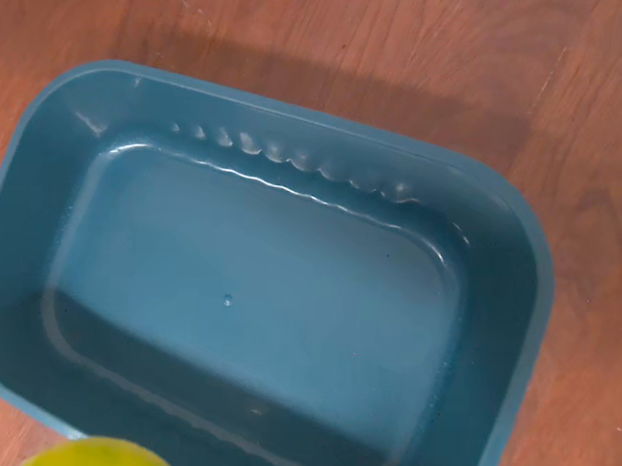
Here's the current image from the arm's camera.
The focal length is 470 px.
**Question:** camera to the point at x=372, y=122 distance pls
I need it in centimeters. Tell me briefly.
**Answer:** Approximately 28.6 cm.

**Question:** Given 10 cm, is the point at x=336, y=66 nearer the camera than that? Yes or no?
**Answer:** No.

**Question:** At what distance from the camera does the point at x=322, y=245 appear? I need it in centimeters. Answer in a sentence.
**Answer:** The depth is 26.8 cm.

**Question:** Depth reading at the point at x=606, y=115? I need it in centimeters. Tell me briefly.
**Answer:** 28.9 cm, roughly.

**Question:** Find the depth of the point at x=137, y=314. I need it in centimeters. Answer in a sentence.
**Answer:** It's about 26.1 cm away.

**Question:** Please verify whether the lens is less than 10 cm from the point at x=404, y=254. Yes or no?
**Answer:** No.

